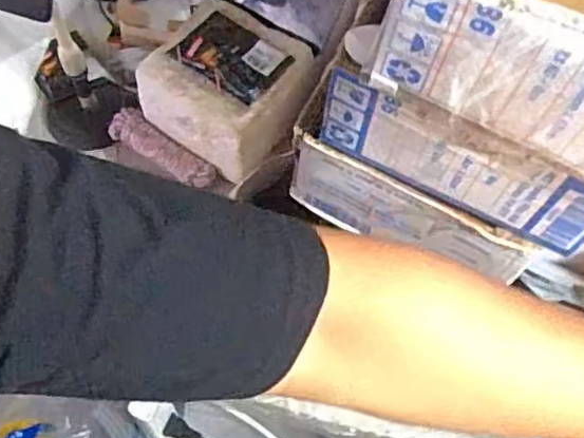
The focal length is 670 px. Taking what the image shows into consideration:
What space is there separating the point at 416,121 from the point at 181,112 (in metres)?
0.41

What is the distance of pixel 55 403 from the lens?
0.87m

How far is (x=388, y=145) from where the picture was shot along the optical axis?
14.57 inches

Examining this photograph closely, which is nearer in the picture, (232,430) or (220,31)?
(220,31)

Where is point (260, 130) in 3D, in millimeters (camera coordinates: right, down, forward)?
(-34, -95, 716)

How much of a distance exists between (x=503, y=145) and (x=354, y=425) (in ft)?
1.33

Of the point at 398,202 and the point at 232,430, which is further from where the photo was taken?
the point at 232,430

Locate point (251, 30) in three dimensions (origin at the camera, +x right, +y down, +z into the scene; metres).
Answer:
(-0.044, -0.208, 0.724)

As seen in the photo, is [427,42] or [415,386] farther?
[415,386]

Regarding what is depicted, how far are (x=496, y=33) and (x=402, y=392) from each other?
0.555 feet

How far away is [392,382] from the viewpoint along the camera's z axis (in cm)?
32.8

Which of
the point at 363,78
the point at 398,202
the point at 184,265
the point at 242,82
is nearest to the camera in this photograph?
the point at 184,265

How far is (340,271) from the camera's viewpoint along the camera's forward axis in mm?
319

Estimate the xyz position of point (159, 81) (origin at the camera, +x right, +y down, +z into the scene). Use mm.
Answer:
(-138, -143, 685)

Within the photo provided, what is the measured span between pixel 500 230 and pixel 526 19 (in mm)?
162

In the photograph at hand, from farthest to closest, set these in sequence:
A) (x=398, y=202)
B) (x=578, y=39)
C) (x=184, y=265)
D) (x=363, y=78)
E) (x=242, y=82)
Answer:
(x=242, y=82) > (x=398, y=202) > (x=363, y=78) > (x=184, y=265) > (x=578, y=39)

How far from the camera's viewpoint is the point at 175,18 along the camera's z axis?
0.82m

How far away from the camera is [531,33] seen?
24.9 centimetres

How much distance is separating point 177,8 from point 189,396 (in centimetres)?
64.0

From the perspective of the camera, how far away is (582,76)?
0.26m

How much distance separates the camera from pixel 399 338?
32.4cm

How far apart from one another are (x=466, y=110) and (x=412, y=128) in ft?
0.15

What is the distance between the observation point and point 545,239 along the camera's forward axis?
37.3 cm
